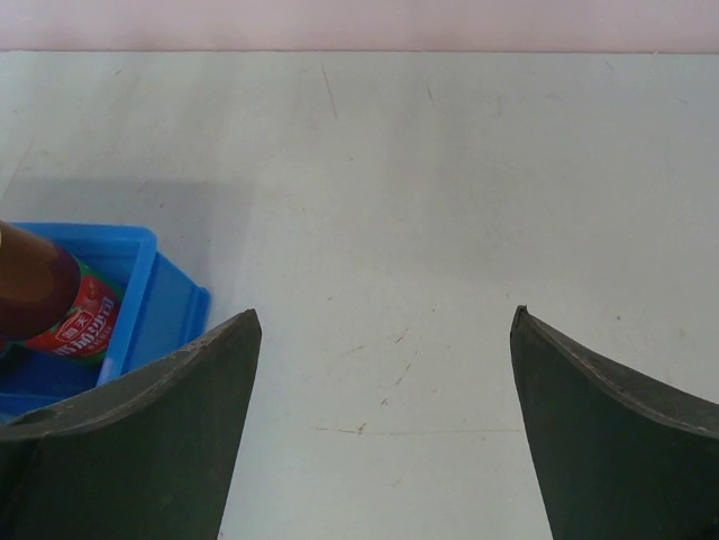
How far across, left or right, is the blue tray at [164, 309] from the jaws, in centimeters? 12.6 centimeters to the left.
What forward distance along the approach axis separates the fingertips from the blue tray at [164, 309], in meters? 0.075 meters.
